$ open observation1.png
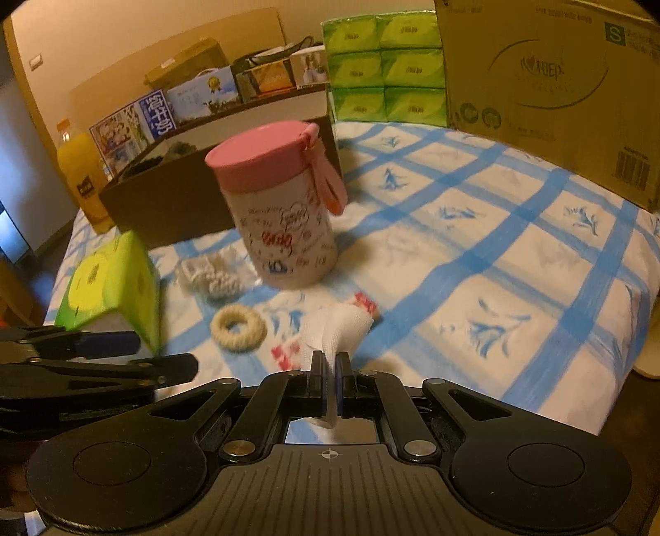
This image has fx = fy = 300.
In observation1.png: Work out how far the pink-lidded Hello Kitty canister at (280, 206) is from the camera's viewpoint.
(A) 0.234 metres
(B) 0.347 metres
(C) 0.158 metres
(A)
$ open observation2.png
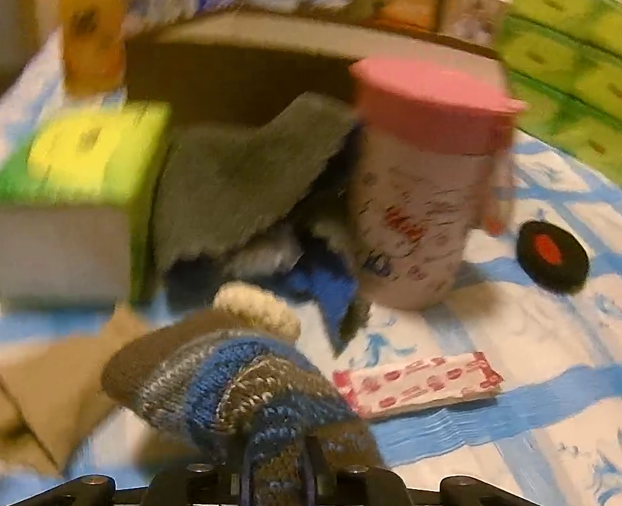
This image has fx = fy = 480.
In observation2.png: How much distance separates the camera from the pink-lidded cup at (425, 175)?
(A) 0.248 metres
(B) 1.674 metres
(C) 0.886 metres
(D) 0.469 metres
(A)
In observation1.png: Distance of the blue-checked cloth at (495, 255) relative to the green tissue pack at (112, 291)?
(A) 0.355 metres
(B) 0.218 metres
(A)
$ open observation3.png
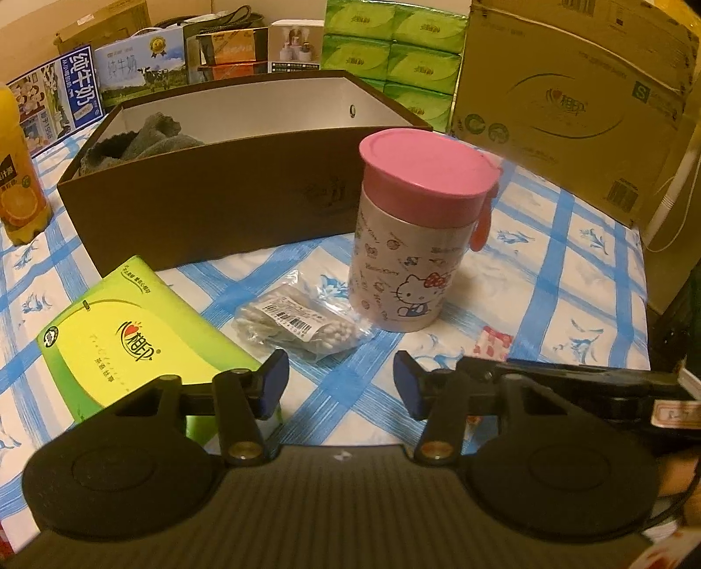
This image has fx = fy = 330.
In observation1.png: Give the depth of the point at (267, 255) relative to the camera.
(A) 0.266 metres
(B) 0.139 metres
(A)
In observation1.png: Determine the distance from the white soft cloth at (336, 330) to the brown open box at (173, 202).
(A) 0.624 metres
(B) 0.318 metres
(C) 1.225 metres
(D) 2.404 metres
(B)
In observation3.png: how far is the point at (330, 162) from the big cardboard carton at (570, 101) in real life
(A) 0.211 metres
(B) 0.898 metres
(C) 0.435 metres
(C)
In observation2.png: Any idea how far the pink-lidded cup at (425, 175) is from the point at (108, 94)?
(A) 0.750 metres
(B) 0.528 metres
(B)
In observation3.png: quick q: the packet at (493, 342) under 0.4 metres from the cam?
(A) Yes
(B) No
(A)
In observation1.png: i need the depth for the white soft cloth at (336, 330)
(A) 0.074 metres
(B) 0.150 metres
(B)
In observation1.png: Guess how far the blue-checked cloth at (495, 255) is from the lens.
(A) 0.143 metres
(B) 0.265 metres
(B)
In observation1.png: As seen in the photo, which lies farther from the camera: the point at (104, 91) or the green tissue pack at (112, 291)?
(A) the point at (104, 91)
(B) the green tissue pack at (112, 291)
(A)
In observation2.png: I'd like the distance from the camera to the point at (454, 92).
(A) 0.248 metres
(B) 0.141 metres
(A)
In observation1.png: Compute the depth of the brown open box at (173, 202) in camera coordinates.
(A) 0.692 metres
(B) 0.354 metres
(B)
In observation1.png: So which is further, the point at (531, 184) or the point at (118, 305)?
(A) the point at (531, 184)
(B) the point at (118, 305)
(A)
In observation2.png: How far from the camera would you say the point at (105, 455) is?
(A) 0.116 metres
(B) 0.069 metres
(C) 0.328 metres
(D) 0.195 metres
(D)
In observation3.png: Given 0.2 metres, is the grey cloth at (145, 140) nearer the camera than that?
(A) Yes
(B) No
(B)
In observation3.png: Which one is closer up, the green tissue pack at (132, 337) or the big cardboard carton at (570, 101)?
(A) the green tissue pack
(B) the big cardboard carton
(A)
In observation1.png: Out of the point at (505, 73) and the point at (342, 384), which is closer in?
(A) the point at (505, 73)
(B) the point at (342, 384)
(B)
